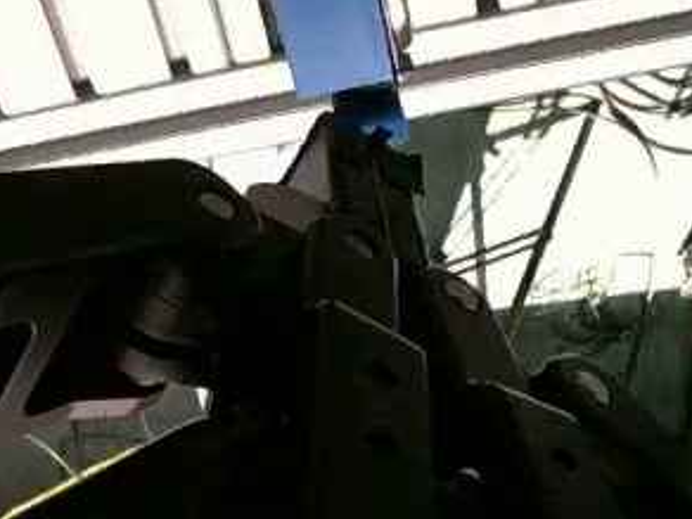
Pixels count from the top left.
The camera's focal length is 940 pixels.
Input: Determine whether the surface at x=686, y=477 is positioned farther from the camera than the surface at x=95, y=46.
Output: nope
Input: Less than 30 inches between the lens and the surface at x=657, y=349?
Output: nope
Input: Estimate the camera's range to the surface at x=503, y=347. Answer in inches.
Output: roughly 4.8 inches
